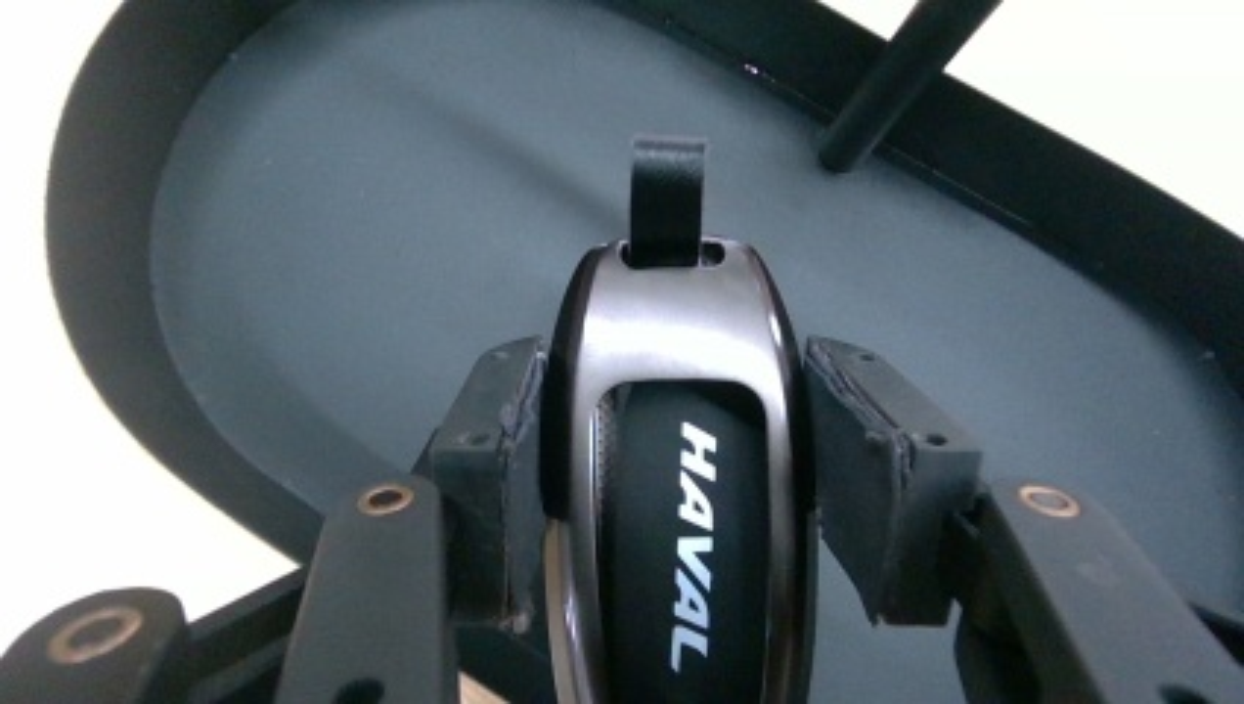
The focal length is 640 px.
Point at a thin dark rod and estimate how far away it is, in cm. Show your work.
Pixel: (896, 80)
Opposite edges: (880, 57), (922, 92)
Size in pixels = sqrt((922 - 880)**2 + (92 - 57)**2) = 55 px
Physical size ~ 1.1 cm
Distance from the camera = focal length * physical size / size in pixels = 640 * 1.1 / 55 = 12.8 cm
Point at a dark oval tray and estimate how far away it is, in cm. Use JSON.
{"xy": [338, 250], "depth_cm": 15.7}
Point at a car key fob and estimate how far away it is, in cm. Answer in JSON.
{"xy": [673, 485], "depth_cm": 8.6}
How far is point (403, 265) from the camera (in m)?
0.16
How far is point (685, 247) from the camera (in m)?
0.10
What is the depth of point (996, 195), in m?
0.16
